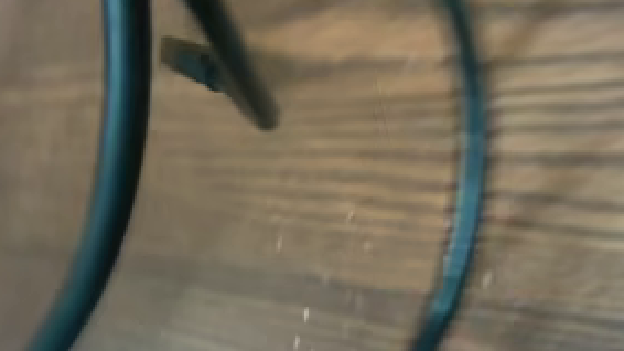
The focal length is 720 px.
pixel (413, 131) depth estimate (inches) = 7.1
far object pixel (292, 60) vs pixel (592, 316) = pixel (292, 60)
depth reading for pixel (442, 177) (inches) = 6.9
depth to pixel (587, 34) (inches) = 5.8
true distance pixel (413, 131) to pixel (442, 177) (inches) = 0.6
